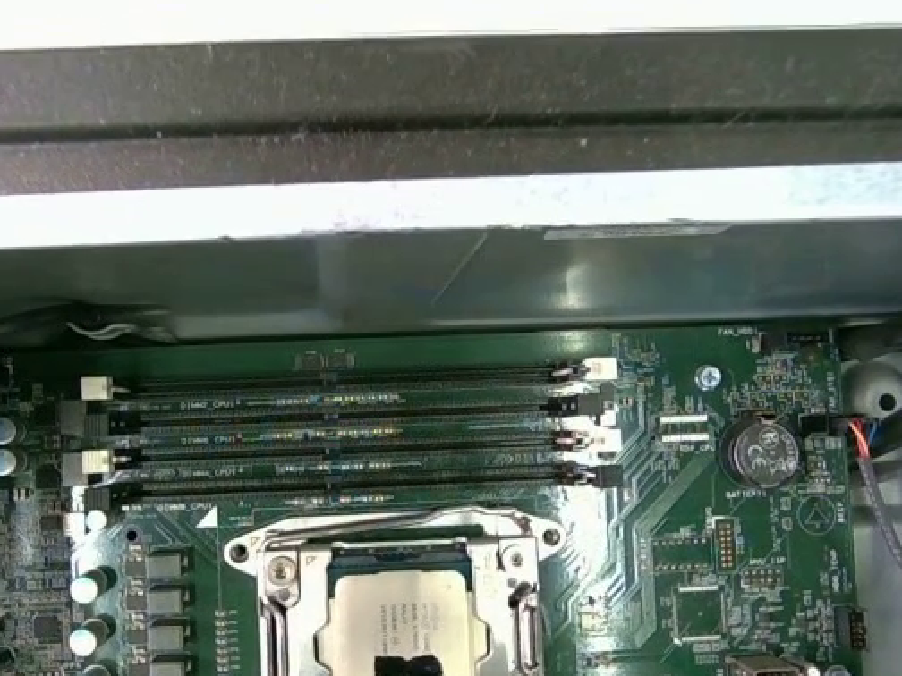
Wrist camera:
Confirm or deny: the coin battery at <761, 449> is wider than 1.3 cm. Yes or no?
Yes.
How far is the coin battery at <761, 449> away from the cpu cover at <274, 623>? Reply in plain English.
roughly 15.5 cm
